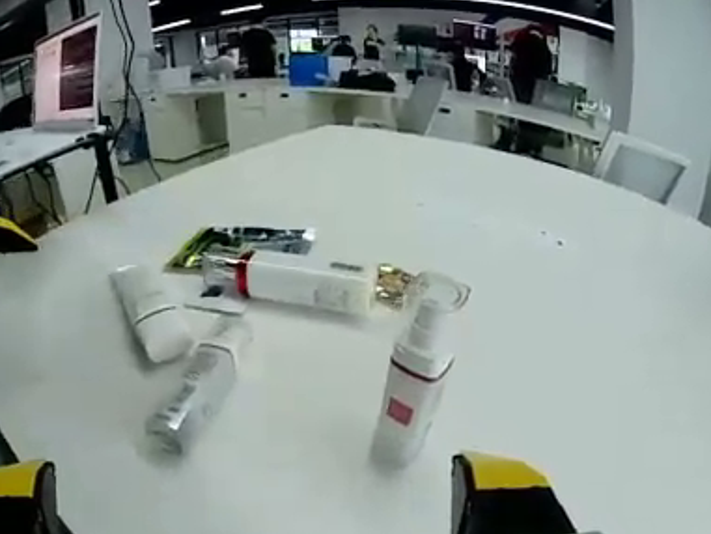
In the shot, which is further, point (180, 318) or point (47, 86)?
point (47, 86)

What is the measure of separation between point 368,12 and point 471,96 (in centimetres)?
386.6

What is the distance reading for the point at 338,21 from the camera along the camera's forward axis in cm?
547.9

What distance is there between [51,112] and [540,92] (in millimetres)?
3821

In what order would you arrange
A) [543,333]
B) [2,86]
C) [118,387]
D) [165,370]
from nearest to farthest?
[118,387] < [165,370] < [543,333] < [2,86]

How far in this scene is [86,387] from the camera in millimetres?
251

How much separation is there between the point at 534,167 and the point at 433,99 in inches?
48.98

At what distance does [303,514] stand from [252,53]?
489.8 cm

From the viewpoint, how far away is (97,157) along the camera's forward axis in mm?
765

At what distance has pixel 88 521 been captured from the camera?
0.158 meters

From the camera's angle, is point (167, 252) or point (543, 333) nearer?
point (543, 333)

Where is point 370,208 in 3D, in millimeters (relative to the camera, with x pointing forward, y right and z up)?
(601, 24, 89)

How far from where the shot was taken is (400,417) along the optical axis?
0.204 m

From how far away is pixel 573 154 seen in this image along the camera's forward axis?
118.77 inches

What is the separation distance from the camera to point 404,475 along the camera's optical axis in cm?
22.4

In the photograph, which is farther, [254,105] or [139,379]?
[254,105]

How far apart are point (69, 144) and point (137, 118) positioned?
3605mm

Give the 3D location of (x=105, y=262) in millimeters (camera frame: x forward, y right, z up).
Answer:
(427, -312, 10)

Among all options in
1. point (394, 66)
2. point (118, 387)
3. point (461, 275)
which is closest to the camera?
point (118, 387)

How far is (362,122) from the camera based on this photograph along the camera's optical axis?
8.292 ft

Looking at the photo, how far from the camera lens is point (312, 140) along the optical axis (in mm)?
1022

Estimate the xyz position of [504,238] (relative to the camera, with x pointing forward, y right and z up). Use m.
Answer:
(0.541, 0.218, 0.043)

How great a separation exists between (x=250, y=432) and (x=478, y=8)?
22.651 feet
